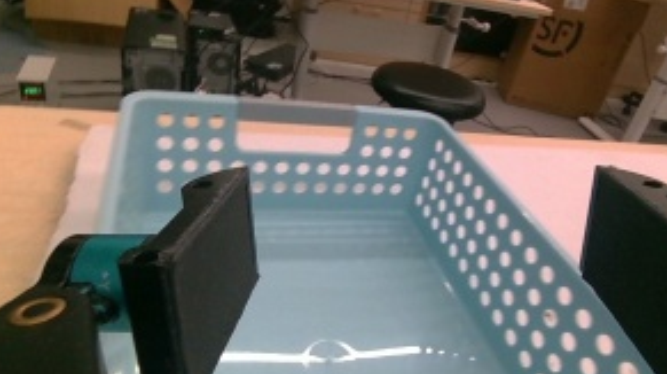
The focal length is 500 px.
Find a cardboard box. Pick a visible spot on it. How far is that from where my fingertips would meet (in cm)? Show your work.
Where the fingertips would meet: pixel (418, 227), depth: about 11.4 cm
Cardboard box: pixel (569, 47), depth: about 260.3 cm
Ahead = object depth - fingertip depth = 260.3 - 11.4 = 248.9 cm
Right of the fingertips: about 100.6 cm
Down from the fingertips: about -78.1 cm
Distance = sqrt(ahead^2 + right^2 + down^2) = sqrt(248.9^2 + 100.6^2 + (-78.1)^2) = 279.6 cm
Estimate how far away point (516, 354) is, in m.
0.283
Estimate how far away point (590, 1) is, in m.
2.483
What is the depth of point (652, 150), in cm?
67.0
